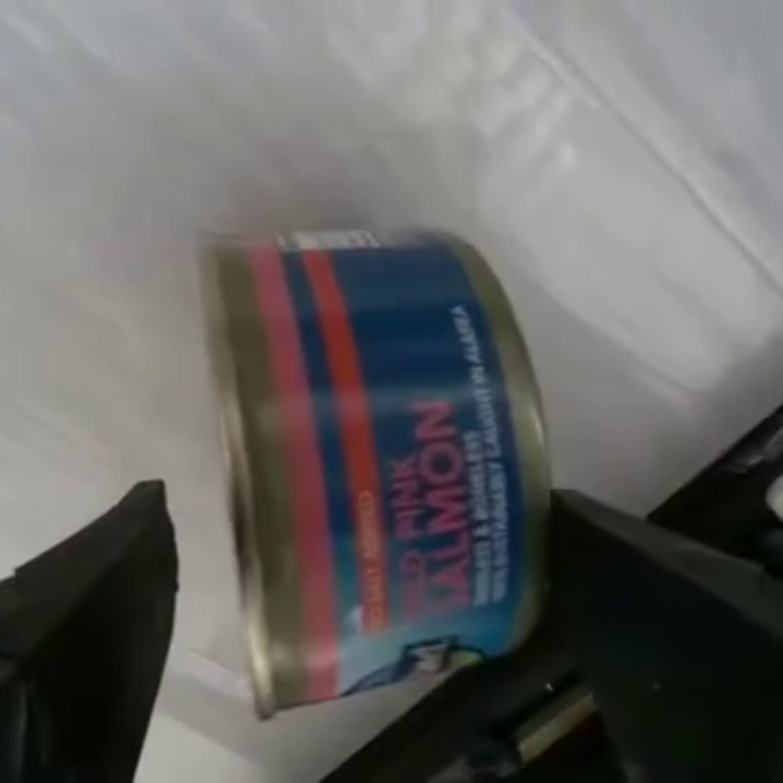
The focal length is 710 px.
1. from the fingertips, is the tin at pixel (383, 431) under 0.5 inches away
no
